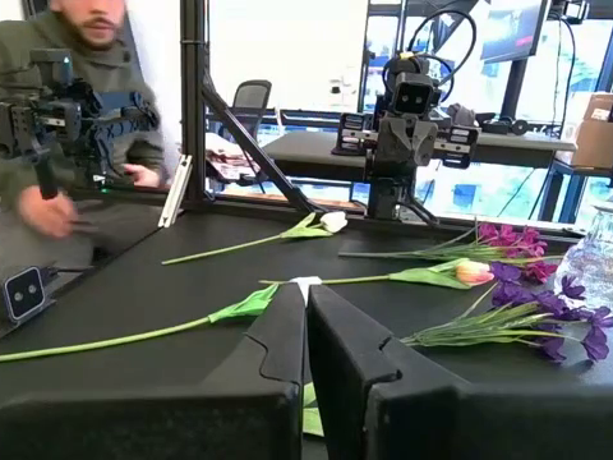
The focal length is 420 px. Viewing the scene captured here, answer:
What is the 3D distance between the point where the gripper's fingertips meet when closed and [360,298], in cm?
41.1

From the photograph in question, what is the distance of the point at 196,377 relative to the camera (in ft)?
1.133

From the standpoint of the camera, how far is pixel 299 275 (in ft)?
1.818

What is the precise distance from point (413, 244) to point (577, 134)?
6.229ft

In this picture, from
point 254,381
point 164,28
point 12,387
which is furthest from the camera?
point 164,28

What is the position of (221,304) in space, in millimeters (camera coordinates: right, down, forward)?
(-98, 85, 467)

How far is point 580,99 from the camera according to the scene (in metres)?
2.167

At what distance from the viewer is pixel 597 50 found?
325.2 cm

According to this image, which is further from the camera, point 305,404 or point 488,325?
point 488,325

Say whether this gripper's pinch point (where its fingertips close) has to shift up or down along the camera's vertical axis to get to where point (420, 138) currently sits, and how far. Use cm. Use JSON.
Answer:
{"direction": "up", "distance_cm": 13.7}

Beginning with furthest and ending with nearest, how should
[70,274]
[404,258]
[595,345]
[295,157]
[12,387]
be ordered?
1. [295,157]
2. [404,258]
3. [70,274]
4. [595,345]
5. [12,387]

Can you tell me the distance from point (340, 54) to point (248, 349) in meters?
3.227

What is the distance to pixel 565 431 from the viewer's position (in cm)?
3.9

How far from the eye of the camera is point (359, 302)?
1.638ft

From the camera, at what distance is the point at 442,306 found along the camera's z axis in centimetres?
50.7

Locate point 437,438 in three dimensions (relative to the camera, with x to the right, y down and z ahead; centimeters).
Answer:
(1.3, 2.1, 4.2)

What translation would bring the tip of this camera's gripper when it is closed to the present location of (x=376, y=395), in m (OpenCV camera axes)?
(0.008, 0.004, -0.051)

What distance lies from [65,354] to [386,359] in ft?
1.245

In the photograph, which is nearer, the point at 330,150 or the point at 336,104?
the point at 330,150

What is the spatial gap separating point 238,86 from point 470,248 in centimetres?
258.9

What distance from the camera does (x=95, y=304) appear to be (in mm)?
438

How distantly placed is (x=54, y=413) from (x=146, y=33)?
367.9cm

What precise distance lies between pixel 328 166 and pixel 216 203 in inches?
16.76

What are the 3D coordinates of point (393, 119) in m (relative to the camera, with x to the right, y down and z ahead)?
(0.110, -0.140, 0.536)

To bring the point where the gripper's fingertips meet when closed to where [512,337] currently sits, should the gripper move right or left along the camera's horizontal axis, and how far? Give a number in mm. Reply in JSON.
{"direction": "right", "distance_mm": 204}

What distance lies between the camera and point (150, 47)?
3.168 m
